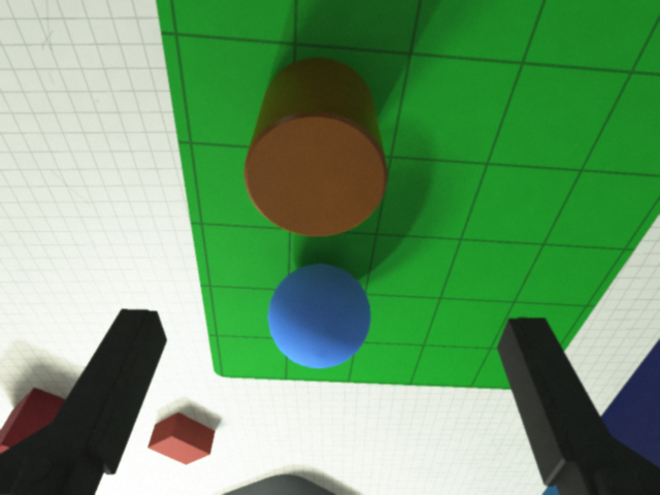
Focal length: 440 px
What's the camera's distance to the ball seen at column 319, row 316? Use a full sentence. The range from the camera to the ball seen at column 319, row 316 is 21.5 cm.
Say the depth of the cylinder seen at column 317, row 150. Use a full sentence. The camera is separated from the cylinder seen at column 317, row 150 by 14.6 cm.
Can you tell how far the block seen at column 182, row 439 is from the camera? Use a full sentence. The estimated depth of the block seen at column 182, row 439 from the camera is 35.4 cm.
